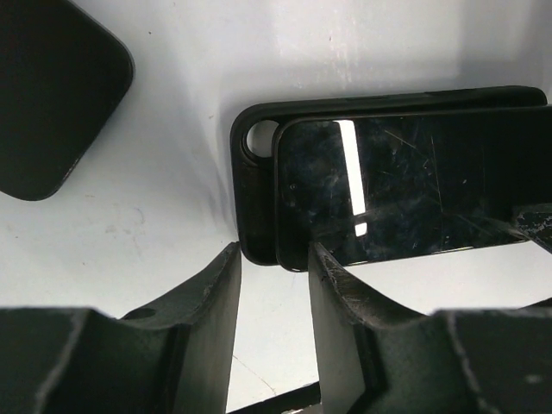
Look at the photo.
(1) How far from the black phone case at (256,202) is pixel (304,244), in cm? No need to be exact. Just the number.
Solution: 3
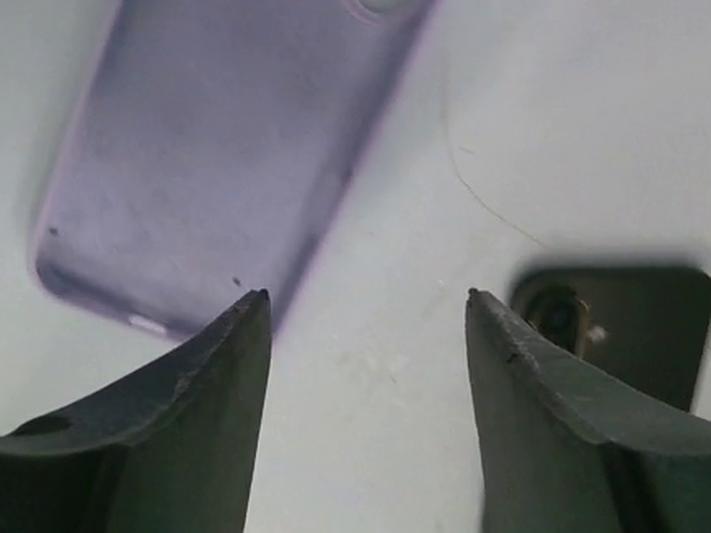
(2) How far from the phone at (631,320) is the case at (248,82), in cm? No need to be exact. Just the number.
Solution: 14
